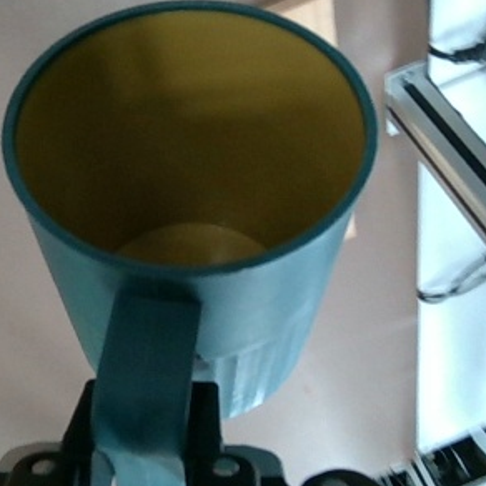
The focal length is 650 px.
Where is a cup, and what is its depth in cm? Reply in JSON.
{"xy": [190, 140], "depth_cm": 20.1}
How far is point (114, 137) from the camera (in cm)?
19.2
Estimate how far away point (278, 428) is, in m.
1.15
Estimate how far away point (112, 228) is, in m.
0.22
